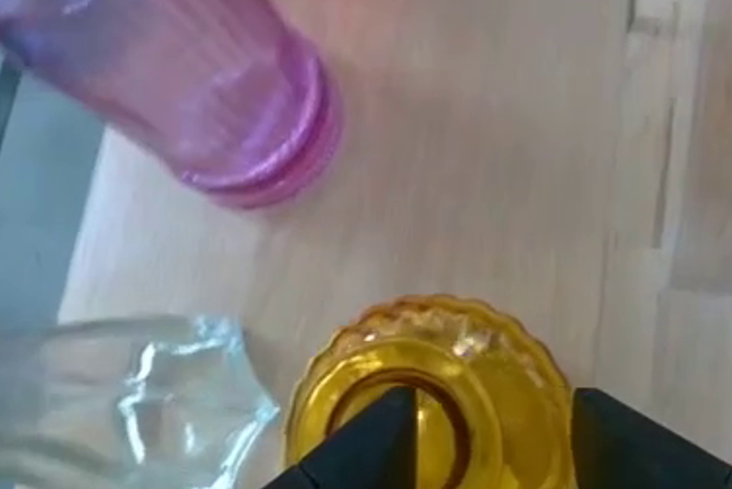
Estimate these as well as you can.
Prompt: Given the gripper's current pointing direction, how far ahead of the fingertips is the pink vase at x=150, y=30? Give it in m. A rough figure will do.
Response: approximately 0.06 m

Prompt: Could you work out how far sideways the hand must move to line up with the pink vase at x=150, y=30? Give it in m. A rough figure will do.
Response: 0.08 m to the left

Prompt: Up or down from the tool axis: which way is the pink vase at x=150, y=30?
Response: up

